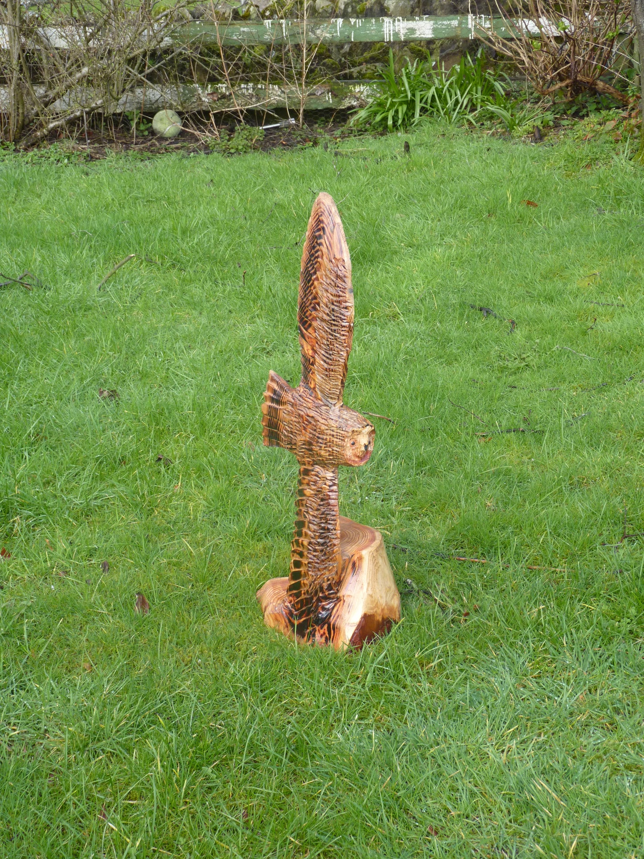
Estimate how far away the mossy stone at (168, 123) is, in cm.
835.2
